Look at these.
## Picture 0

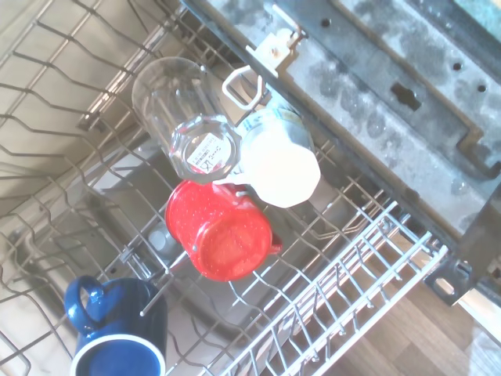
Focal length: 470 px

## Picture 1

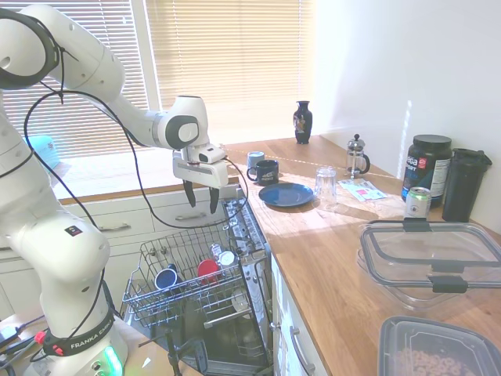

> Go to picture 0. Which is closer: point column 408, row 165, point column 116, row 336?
point column 408, row 165
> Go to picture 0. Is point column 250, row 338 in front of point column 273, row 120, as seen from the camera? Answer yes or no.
no
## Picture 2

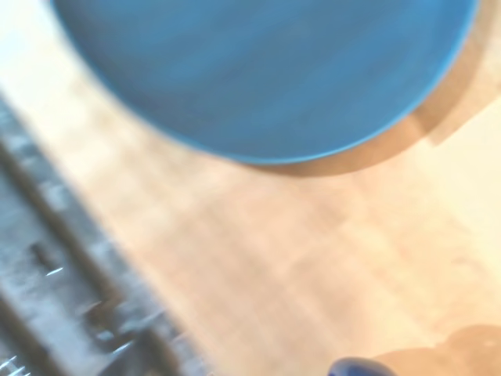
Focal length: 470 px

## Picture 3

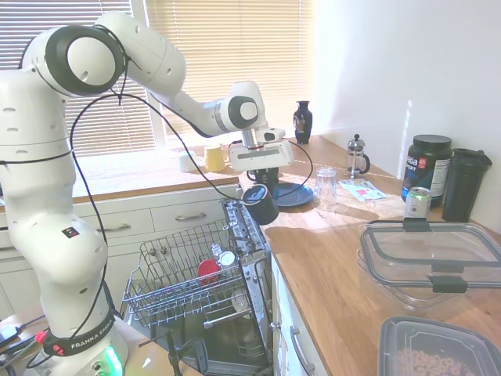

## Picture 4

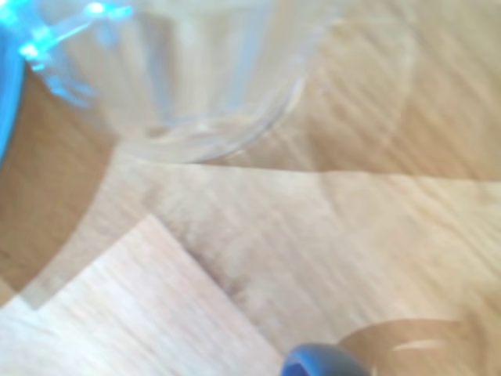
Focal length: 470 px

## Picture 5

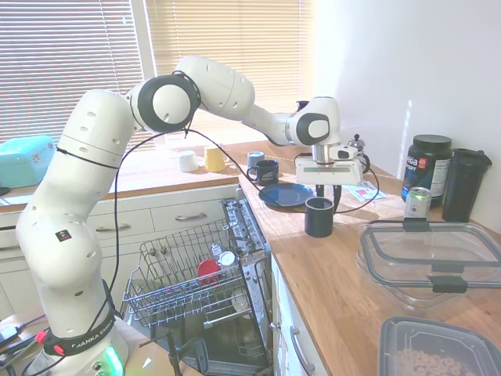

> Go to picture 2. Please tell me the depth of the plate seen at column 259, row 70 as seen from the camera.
23.8 cm
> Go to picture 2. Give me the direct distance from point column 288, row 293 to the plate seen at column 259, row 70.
11.5 cm
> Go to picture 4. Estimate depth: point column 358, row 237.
18.6 cm
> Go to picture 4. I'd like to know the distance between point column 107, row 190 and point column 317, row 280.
8.7 cm
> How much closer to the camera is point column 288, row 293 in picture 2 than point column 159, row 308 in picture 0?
25.3 cm
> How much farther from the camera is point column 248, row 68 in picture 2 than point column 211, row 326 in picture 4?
5.8 cm
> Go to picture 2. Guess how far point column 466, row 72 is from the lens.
25.7 cm
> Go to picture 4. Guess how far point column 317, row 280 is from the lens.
18.4 cm
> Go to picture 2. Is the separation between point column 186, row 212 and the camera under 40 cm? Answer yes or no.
yes
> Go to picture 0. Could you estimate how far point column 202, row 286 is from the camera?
54.7 cm
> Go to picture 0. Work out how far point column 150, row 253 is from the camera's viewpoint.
55.5 cm
